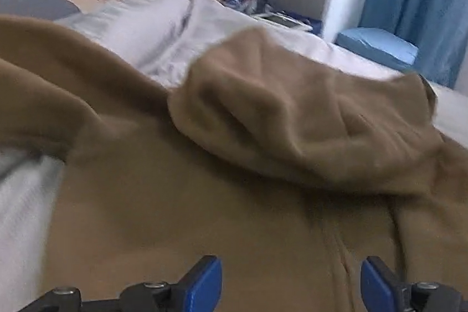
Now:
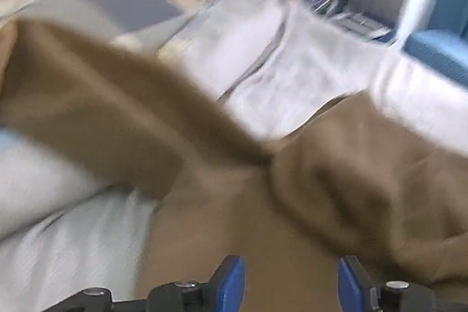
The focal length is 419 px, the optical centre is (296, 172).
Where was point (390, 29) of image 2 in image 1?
[315, 26]
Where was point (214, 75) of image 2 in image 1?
hidden
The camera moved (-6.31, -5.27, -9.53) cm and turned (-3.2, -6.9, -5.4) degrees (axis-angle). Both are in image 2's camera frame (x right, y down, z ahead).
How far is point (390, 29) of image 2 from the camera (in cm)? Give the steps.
Match in image 1: (315, 26)
Lens distortion: too large to triangulate
Depth by eye ≈ 147.7 cm
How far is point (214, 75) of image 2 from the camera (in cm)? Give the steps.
Match in image 1: hidden, so can't triangulate
Depth by eye ≈ 64.6 cm
